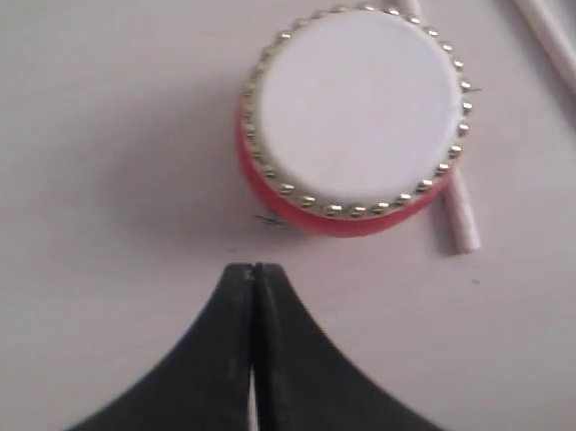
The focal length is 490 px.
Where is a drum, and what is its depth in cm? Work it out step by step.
Pixel: (354, 105)
Endpoints: (309, 230), (397, 10)
Size in pixels = sqrt((397 - 309)**2 + (230 - 10)**2) = 237 px
Actual size ~ 13.3 cm
Depth = focal length * actual size / size in pixels = 490 * 13.3 / 237 = 27.5 cm
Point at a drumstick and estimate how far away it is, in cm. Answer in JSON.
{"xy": [454, 195], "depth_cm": 35.1}
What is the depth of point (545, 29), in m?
0.364
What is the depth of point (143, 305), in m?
0.362
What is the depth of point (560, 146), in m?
0.352
